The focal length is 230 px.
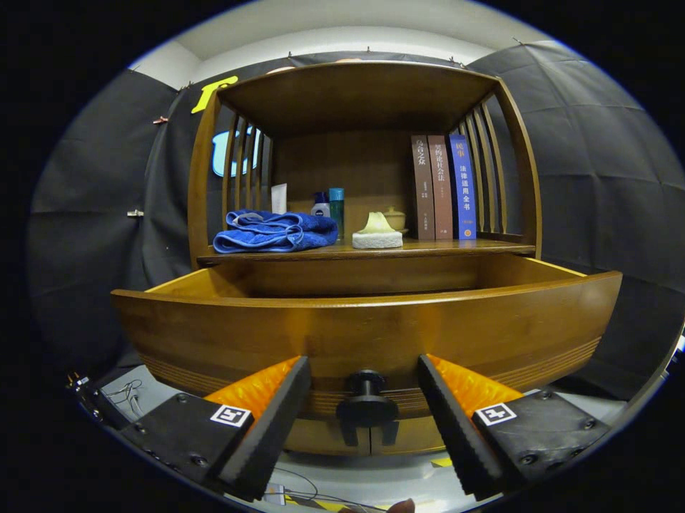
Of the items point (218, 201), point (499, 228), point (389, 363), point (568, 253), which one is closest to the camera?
point (389, 363)

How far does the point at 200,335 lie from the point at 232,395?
0.085 metres

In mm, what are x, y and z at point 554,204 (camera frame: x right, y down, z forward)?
(778, -242, 584)

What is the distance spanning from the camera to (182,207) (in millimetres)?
989

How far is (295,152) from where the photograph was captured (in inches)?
24.74

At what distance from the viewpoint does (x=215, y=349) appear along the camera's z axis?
5.88 inches

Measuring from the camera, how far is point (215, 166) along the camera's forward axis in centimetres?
92.0

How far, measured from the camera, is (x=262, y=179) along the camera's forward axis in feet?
1.971

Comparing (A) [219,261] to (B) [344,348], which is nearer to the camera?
(B) [344,348]

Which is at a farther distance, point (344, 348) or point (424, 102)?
point (424, 102)

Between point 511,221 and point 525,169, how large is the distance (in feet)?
2.227

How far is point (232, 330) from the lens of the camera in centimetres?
14.6

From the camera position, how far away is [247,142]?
499mm

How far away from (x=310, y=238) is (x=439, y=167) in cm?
32.3

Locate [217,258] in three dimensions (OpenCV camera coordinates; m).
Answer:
(-0.195, 0.002, 0.327)

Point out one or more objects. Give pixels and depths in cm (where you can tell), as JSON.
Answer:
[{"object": "floor", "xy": [125, 391]}, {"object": "top board", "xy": [353, 89]}, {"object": "wooden drawer", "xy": [368, 331], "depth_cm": 13.6}, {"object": "little lidded jar", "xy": [394, 217], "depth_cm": 53.1}, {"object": "white tube", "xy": [278, 198], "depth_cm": 57.7}, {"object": "folded blue towel", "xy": [275, 230], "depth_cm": 35.8}]

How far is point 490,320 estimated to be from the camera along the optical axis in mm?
129

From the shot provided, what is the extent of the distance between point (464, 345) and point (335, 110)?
59.1 cm
